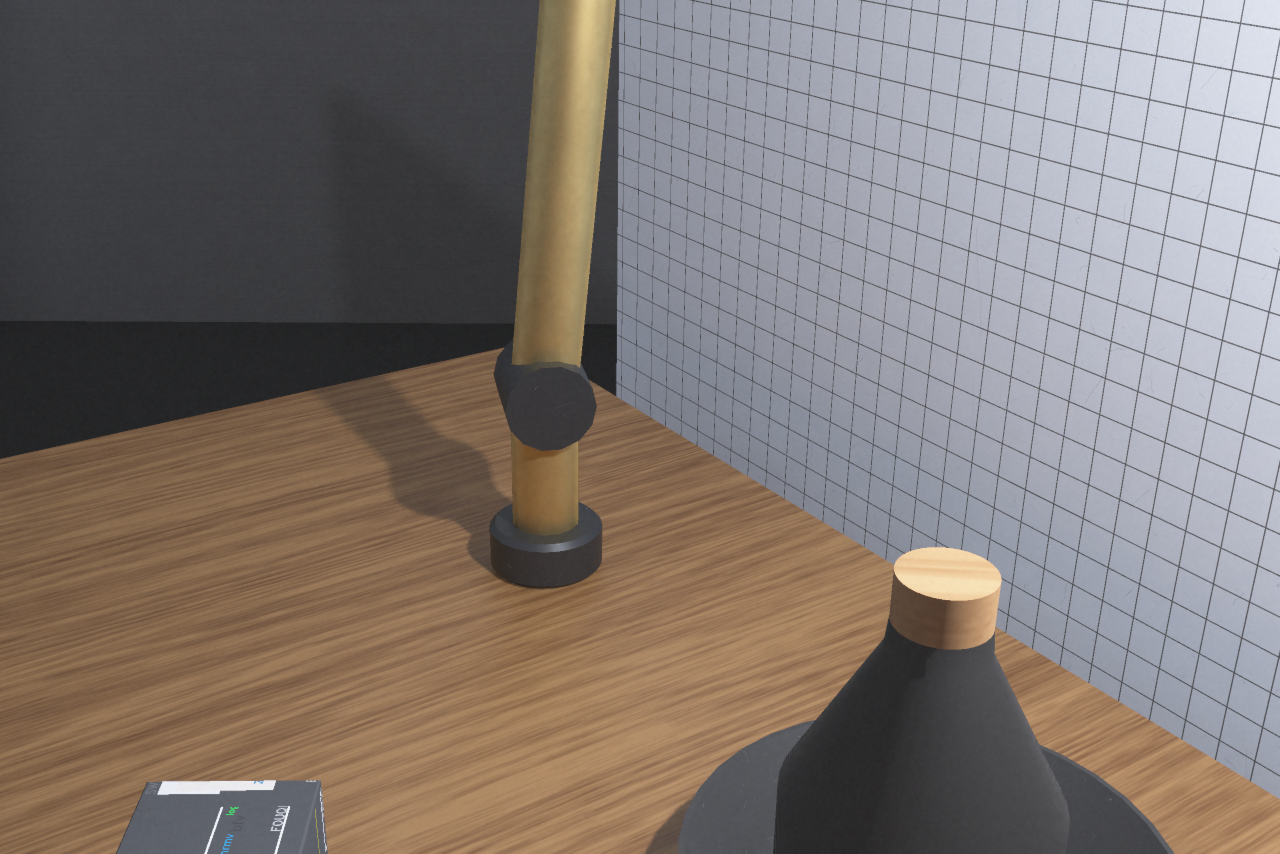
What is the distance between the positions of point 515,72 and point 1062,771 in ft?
10.737

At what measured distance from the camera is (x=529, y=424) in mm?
952

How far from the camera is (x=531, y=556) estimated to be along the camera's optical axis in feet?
3.245

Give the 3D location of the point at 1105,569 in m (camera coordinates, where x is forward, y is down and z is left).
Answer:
(1.026, 0.101, -0.330)

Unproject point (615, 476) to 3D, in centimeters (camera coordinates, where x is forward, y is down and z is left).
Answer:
(116.4, 4.0, 2.0)

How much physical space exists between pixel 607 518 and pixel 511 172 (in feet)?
9.585

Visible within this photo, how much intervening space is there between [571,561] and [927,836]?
605 millimetres

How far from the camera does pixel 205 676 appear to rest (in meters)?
0.901

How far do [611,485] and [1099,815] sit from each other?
50.6cm

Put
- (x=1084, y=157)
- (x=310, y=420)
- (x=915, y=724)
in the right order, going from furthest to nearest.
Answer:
(x=310, y=420), (x=1084, y=157), (x=915, y=724)

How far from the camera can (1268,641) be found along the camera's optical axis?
3.037ft

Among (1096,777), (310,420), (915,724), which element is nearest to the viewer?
(915,724)

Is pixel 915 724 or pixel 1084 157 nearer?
pixel 915 724

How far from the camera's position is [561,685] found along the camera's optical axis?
2.945ft

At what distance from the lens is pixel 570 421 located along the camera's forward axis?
3.142 ft

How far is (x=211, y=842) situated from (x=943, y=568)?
0.266 metres

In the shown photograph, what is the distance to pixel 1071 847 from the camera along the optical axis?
74.8 centimetres

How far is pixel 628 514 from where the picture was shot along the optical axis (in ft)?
3.625

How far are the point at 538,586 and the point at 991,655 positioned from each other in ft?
2.006

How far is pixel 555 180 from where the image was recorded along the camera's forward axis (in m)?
0.901

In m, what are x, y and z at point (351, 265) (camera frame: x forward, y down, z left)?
(4.001, -0.446, 0.797)

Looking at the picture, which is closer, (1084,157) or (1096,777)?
(1096,777)

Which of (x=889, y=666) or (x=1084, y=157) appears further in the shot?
(x=1084, y=157)
